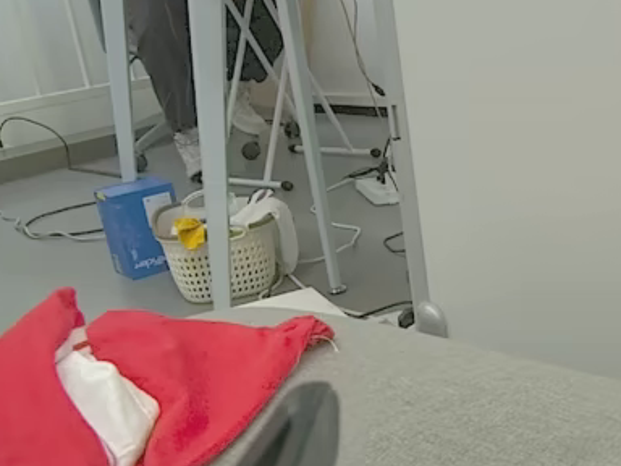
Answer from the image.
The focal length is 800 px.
[INFO] camera-to-point x=227, y=233 distance: 4 feet.
[INFO] closest between point x=202, y=238 and point x=537, y=290: Point x=537, y=290.
[INFO] line length point x=277, y=212 to point x=52, y=157: 5 feet.
